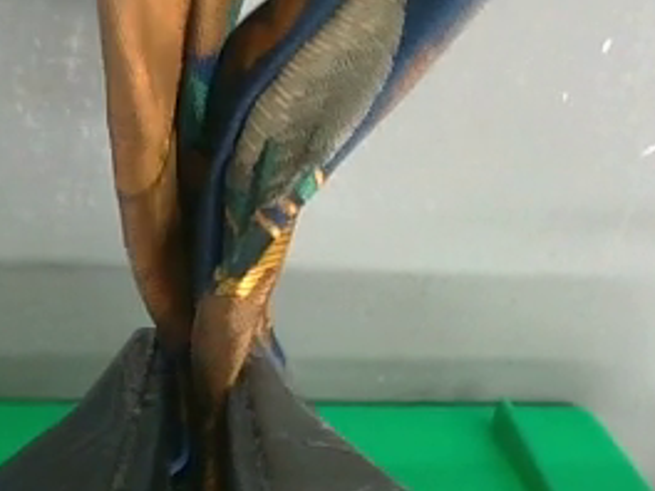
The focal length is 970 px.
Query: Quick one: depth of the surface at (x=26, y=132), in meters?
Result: about 0.195 metres
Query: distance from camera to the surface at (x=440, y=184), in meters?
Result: about 0.230 metres
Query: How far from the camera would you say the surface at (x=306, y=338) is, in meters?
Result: about 0.249 metres
